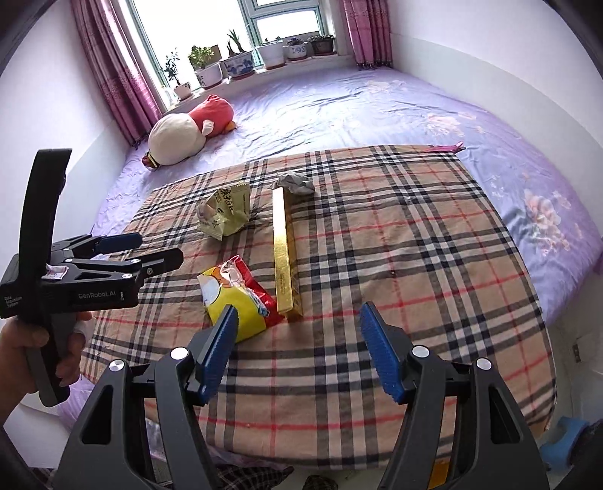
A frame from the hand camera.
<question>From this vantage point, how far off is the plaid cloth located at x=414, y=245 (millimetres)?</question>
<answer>about 198 mm</answer>
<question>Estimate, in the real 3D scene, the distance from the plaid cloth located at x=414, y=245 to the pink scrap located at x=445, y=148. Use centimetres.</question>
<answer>about 22.0 cm</answer>
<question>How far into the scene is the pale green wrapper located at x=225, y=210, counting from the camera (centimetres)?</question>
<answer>about 25.4 cm</answer>
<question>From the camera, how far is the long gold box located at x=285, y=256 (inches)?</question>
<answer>about 7.9 in</answer>
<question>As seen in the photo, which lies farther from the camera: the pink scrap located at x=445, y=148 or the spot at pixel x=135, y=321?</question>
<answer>the pink scrap located at x=445, y=148</answer>
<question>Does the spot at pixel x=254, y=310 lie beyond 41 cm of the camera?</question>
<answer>no</answer>
